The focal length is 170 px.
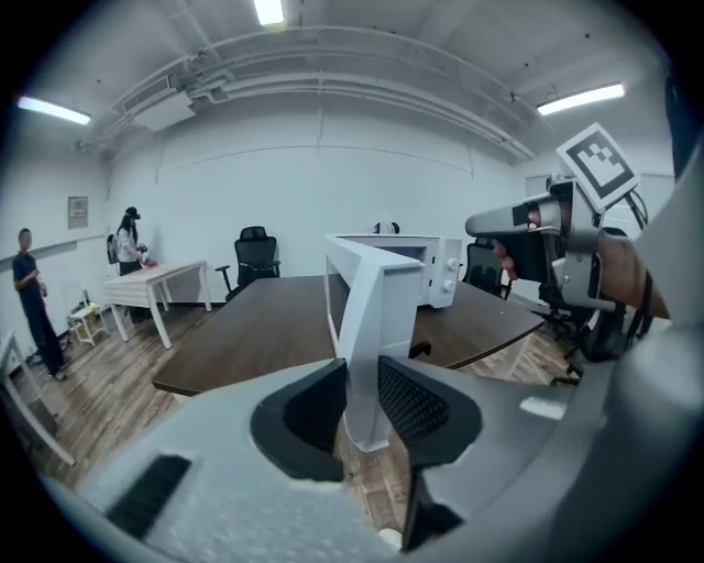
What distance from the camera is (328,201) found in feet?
6.351

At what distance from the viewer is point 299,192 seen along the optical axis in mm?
1847

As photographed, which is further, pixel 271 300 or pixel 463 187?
pixel 463 187

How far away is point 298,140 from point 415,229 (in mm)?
1947

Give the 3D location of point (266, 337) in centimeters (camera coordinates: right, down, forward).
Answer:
(-24.8, 16.1, 41.6)

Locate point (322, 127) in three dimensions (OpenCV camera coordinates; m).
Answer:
(-0.422, -1.938, 1.652)

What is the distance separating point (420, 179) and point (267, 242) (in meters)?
2.179

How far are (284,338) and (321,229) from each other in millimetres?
1796

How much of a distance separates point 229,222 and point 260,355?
219.1 cm

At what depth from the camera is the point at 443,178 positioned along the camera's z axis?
2.081m

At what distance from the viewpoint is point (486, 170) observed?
2.149 m

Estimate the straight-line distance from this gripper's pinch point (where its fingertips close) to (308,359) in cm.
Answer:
29.3

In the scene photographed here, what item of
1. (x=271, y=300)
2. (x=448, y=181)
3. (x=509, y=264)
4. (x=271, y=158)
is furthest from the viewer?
(x=448, y=181)

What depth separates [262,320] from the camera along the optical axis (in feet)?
1.621

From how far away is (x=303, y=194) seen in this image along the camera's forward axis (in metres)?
1.857

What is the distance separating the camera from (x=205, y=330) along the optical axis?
1.332ft

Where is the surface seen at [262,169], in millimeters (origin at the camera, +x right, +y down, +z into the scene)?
(-1160, -1357, 1680)

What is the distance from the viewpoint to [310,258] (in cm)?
209.1

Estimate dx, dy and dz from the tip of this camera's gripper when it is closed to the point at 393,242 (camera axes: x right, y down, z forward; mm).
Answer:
(94, -155, 335)

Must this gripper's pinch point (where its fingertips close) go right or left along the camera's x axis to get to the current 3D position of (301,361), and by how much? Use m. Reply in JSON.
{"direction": "left", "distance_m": 0.129}

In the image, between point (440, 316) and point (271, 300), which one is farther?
point (271, 300)

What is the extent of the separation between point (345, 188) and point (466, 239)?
207.0 centimetres

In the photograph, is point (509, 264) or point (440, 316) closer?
point (509, 264)

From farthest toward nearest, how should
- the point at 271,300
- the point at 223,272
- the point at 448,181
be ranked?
the point at 448,181, the point at 223,272, the point at 271,300

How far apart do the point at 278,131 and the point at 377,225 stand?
178.8 centimetres

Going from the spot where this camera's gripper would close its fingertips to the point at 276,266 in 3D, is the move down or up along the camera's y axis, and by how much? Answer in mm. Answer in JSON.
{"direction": "up", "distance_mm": 195}

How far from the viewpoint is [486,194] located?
2.257 meters
